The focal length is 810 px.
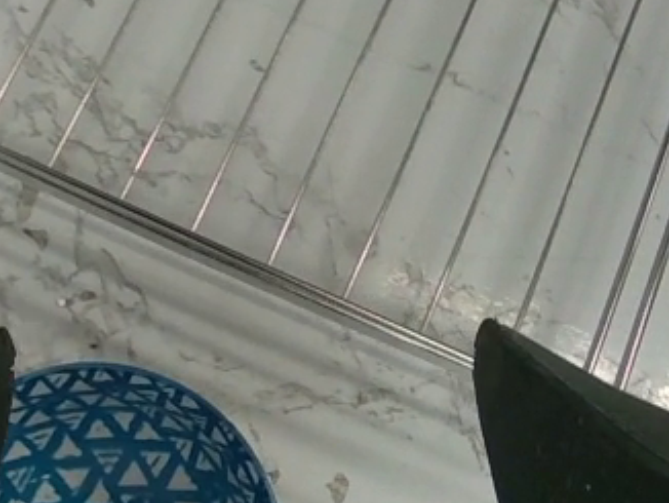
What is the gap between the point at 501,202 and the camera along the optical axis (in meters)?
0.330

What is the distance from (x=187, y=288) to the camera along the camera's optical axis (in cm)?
31.0

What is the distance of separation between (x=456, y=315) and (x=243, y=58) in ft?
0.445

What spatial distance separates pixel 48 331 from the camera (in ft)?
0.988

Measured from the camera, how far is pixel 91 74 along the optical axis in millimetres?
326

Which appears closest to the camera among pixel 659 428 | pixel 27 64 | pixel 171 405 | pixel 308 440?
pixel 659 428

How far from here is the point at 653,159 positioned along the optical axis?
34.0 cm

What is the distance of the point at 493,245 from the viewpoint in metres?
0.325

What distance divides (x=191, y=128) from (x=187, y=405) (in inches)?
4.93

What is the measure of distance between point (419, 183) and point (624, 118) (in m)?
0.090

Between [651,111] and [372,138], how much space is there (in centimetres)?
11.6

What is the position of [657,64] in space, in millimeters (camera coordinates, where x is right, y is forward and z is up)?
(134, 349, 78)

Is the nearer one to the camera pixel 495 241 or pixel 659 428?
pixel 659 428

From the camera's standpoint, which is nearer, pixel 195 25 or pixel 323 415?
pixel 323 415

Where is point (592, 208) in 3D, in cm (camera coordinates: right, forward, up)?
(10.2, 33.3, 1.7)

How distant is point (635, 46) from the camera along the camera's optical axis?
0.350 m

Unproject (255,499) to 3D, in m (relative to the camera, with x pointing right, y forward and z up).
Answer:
(-0.025, 0.246, -0.076)

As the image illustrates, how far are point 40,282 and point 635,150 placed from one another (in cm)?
24.4

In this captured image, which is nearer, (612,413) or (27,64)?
(612,413)

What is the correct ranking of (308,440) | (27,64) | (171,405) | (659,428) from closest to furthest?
(659,428), (171,405), (308,440), (27,64)

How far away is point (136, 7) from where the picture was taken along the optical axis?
33.4 cm

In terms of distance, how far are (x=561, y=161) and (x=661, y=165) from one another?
0.041 metres

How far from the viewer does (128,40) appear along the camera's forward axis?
1.085 ft
